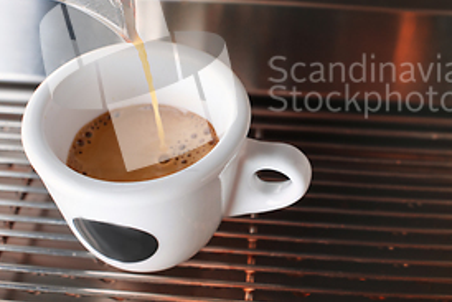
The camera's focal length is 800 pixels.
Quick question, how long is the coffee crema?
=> 0.045 meters.
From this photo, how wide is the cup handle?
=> 0.021 meters.
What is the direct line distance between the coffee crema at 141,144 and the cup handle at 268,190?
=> 0.042 meters.
